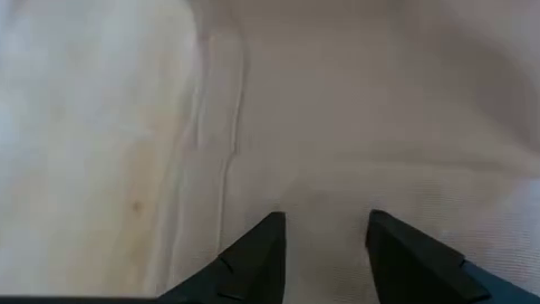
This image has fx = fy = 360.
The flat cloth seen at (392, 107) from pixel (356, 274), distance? 5.8 centimeters
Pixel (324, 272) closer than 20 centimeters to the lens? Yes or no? yes
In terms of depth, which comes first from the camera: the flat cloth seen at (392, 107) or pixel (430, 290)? pixel (430, 290)
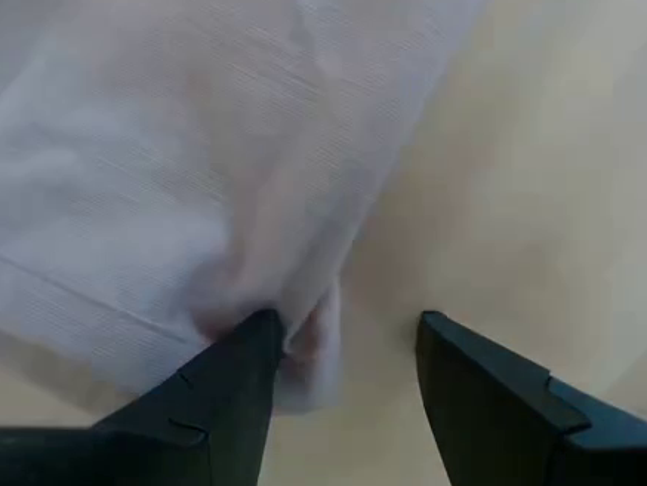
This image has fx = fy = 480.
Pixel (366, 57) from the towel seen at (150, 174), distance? 5.1 centimeters
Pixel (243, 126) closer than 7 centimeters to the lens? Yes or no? no
